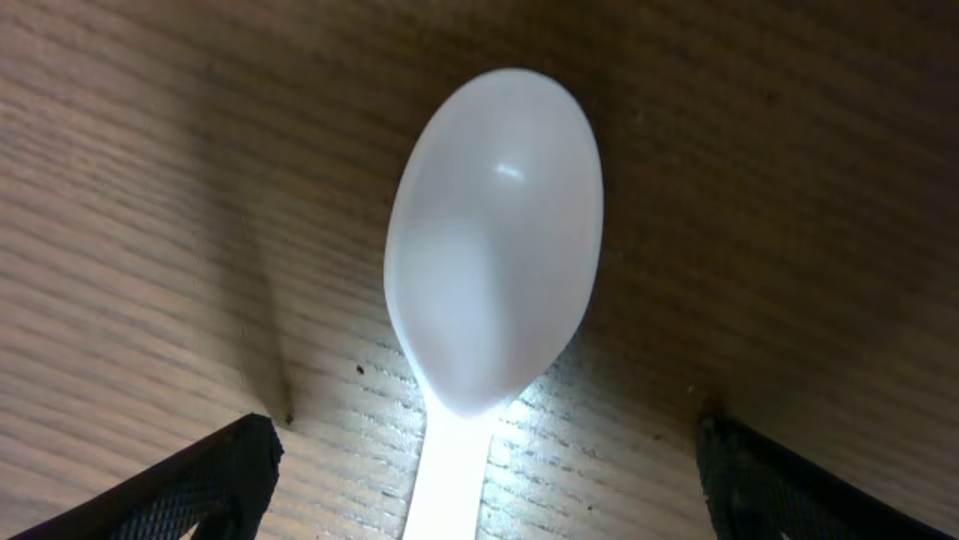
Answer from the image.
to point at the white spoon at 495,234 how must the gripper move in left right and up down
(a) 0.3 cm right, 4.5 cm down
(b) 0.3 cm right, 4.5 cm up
(b)
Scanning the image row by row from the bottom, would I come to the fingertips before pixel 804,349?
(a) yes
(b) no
(a)
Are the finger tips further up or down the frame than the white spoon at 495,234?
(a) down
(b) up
(a)
